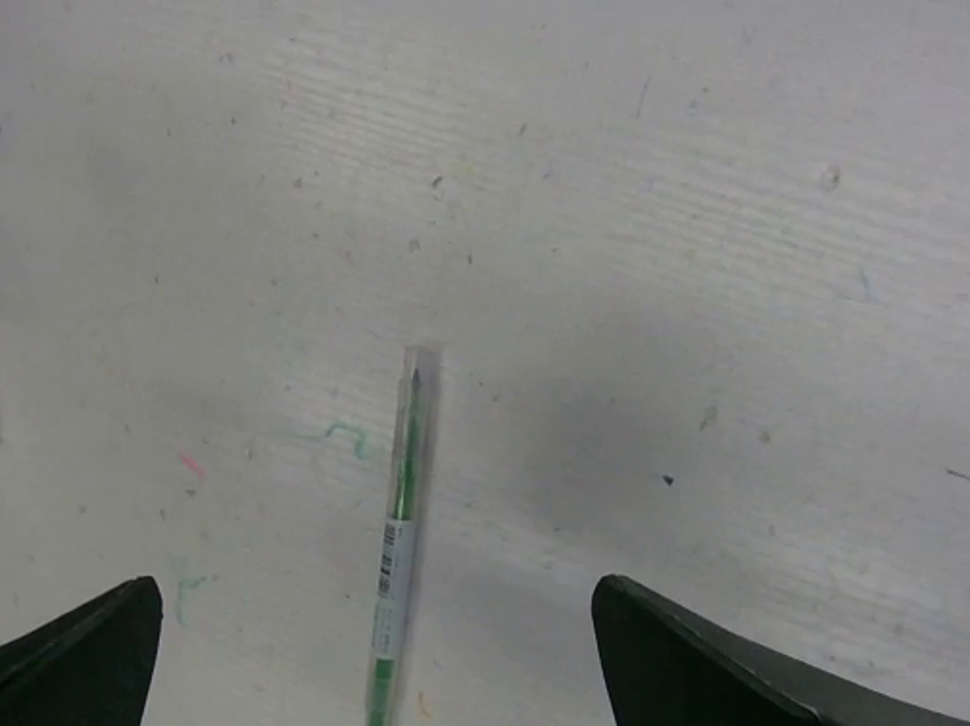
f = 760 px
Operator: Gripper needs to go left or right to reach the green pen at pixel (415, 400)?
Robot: Right.
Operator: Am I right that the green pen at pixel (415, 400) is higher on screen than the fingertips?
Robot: Yes.
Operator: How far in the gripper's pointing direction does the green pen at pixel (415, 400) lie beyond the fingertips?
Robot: 84 mm.
